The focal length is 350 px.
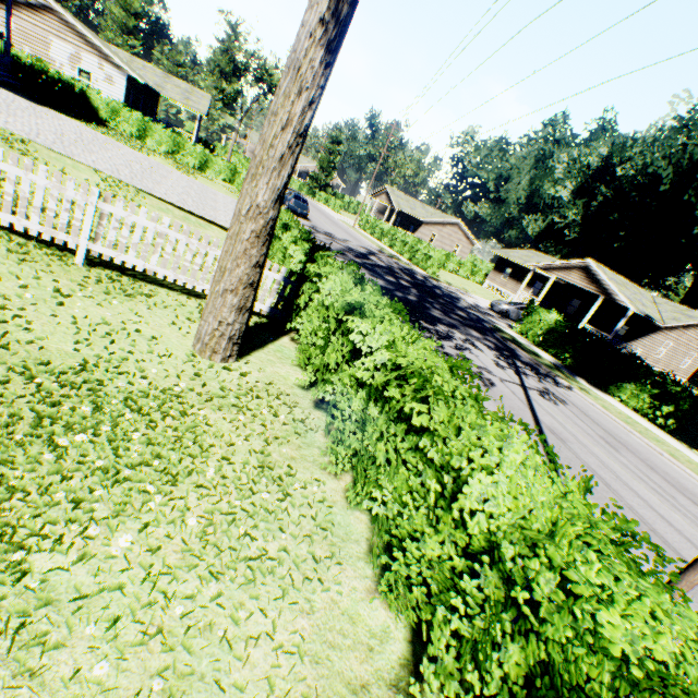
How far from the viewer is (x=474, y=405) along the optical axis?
3.79 m

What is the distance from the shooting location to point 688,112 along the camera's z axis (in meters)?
36.3

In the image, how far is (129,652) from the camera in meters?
2.48

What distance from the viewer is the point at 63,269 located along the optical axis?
6262 millimetres

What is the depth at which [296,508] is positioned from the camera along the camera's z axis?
4.13m

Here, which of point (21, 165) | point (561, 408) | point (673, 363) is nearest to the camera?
point (21, 165)

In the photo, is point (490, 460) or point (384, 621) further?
point (384, 621)

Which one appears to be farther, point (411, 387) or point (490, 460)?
point (411, 387)

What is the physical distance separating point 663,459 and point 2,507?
648 inches

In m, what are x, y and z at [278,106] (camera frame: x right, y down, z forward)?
(-0.95, -3.28, 4.71)

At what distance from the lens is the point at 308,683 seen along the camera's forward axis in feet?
9.04

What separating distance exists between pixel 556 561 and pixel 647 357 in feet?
122

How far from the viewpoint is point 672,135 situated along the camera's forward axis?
36625 millimetres

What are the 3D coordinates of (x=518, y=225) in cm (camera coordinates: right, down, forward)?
(3845, -2806, 7912)

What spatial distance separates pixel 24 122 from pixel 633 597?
20294 mm

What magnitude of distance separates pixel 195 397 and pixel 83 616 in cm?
285

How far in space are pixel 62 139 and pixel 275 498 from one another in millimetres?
17525

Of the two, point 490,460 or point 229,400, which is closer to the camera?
point 490,460

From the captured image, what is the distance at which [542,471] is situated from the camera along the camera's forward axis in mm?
3174

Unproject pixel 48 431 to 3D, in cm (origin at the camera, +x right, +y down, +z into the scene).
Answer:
(-307, 84, 356)

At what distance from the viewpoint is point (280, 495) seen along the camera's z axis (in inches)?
165

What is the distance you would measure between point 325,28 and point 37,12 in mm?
34986

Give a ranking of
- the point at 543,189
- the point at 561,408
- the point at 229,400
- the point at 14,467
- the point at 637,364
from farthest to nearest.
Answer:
the point at 543,189
the point at 637,364
the point at 561,408
the point at 229,400
the point at 14,467
